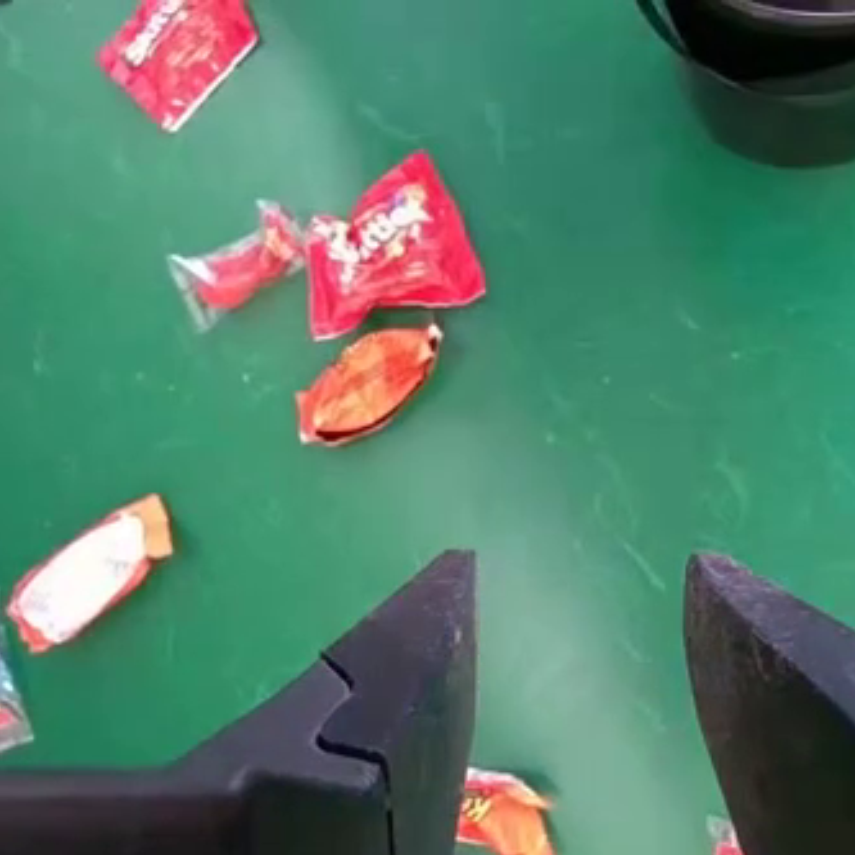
[INFO] wrist cam up-down from the gripper's centerline to the shiny red packet at (391,258): 8 mm up.
[INFO] EE vertical move in image to aim at the orange candy wrapper at (501,817): Down.
[INFO] range to the shiny red packet at (391,258): 376 mm.
[INFO] sideways move to the shiny red packet at (391,258): 71 mm left.
[INFO] sensor-to-orange candy wrapper at (501,817) distance: 313 mm.
[INFO] sideways alignment to the orange candy wrapper at (501,817): 19 mm left.
